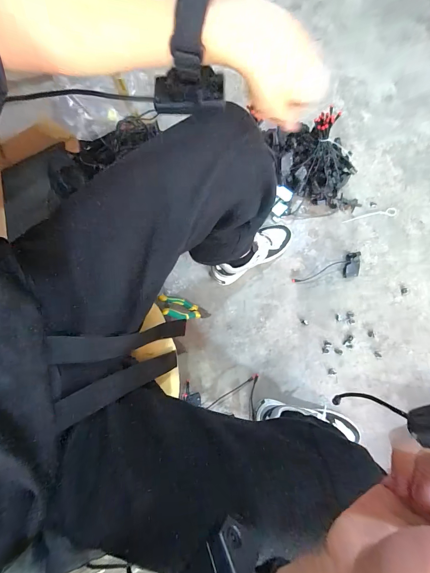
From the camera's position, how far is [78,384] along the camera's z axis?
0.33m

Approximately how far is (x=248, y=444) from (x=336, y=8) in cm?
160.3

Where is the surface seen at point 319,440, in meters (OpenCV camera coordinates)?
(0.119, 0.176, 0.310)

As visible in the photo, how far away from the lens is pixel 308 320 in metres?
0.82

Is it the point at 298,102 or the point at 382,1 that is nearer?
the point at 298,102

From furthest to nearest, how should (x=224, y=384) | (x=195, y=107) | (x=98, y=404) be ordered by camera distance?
(x=224, y=384) → (x=98, y=404) → (x=195, y=107)

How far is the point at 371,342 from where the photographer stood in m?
0.79

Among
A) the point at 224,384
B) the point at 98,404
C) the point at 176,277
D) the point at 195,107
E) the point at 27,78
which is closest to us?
the point at 195,107

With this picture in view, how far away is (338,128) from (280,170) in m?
0.33

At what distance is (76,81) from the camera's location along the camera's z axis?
2.278 ft

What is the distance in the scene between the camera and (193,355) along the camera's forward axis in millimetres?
794

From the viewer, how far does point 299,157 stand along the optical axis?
884mm

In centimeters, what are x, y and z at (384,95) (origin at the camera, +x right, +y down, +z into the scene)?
(62.5, -70.1, 100.1)

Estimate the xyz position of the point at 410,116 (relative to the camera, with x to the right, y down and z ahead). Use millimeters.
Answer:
(700, -607, 972)

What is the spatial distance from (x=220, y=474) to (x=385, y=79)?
4.488 feet

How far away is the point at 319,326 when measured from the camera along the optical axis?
0.81 metres

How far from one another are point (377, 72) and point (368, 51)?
0.10m

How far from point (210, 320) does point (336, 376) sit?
0.40 m

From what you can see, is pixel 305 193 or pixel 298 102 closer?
pixel 298 102

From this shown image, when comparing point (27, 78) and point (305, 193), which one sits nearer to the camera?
point (305, 193)

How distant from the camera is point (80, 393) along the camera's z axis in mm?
328

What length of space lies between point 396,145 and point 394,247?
15.08 inches

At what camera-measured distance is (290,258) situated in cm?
85.6
